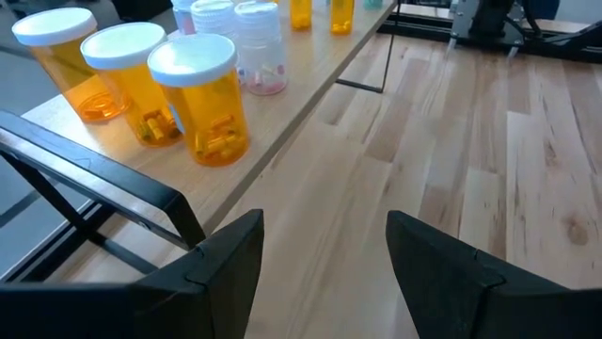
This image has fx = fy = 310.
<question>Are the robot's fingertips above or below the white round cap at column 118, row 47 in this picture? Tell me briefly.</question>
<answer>In the picture, the robot's fingertips are below the white round cap at column 118, row 47.</answer>
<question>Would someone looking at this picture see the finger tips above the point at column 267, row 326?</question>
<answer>Yes.</answer>
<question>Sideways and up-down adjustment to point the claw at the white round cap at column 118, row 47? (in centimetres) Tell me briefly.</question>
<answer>10.9 centimetres left and 6.3 centimetres up.</answer>
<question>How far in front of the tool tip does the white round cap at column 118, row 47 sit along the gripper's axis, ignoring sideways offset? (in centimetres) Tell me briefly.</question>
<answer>About 7.8 centimetres.</answer>
